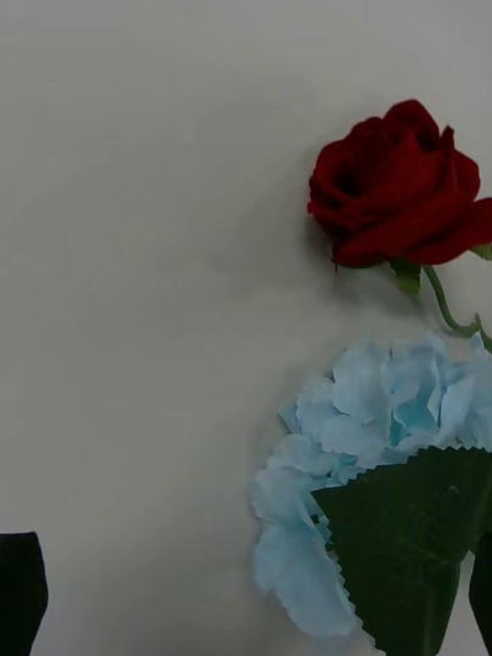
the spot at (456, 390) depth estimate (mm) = 196
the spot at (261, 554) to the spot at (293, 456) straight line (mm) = 44
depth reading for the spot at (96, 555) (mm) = 214
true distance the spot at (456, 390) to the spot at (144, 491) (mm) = 143
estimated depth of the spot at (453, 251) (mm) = 216
